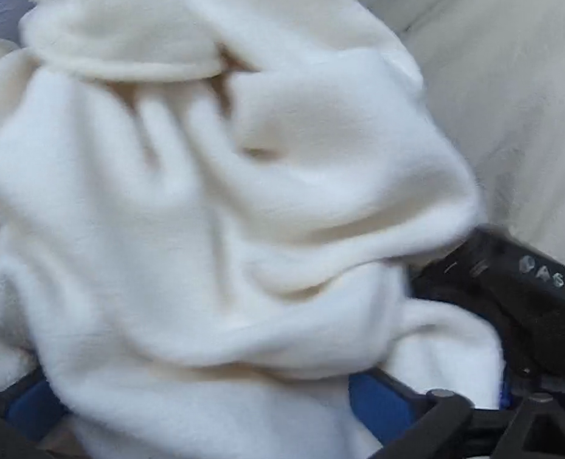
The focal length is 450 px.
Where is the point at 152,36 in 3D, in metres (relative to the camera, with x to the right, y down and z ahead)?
(-0.040, -0.064, 0.139)

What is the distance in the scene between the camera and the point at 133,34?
0.450 ft

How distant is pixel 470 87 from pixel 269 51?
662 millimetres

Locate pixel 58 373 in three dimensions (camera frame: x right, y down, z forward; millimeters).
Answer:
(-54, 35, 100)

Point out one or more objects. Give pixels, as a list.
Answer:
- cream fleece garment [202,226]

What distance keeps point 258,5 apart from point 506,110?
66.1 cm

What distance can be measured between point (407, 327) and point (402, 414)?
0.028 meters

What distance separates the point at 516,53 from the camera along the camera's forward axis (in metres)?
0.660

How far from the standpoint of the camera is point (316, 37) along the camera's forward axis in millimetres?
160

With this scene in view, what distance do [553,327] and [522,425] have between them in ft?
0.311

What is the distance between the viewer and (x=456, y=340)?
5.22 inches

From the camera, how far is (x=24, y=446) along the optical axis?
0.225ft

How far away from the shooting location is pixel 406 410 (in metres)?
0.108

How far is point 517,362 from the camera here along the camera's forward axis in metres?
0.171

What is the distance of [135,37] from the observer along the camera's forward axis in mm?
137
